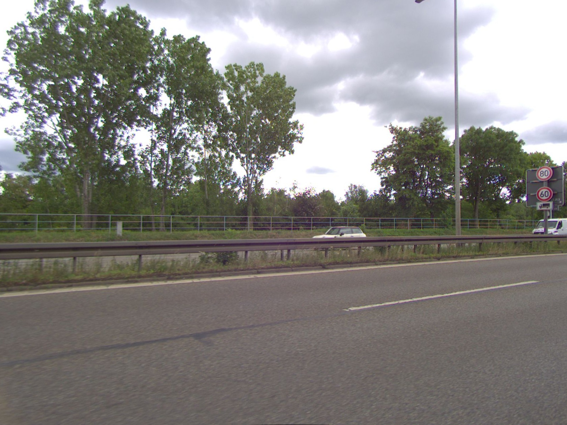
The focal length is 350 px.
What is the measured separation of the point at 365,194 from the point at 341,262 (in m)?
38.7

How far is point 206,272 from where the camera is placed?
8329 mm

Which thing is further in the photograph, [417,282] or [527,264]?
[527,264]

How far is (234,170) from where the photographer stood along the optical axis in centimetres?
3790

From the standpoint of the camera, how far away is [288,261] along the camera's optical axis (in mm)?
9662

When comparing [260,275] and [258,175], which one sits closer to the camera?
[260,275]

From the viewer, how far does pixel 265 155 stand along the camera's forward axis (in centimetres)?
3467

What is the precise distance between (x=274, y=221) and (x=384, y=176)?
59.9ft

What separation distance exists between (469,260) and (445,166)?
3212cm

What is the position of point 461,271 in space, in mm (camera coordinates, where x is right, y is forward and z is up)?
(4688, 9036, -1496)

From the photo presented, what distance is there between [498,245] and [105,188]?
30.8 meters

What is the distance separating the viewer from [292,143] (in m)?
33.7

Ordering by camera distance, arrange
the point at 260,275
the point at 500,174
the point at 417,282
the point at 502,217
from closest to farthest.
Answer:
the point at 417,282 → the point at 260,275 → the point at 500,174 → the point at 502,217

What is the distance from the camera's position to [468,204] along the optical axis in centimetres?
5457

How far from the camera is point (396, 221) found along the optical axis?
42.7m

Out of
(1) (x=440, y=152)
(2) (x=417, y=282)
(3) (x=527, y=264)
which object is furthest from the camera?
(1) (x=440, y=152)

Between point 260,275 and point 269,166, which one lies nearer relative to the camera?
point 260,275

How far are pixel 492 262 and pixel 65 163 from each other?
3492cm

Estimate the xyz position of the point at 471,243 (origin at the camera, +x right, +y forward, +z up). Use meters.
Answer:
(8.83, 16.05, -1.38)

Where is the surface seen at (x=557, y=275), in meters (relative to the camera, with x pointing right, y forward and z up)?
(7.11, 8.82, -1.56)

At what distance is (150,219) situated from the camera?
96.9ft

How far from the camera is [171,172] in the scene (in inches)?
1144

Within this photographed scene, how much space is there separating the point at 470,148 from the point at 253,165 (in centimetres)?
3105
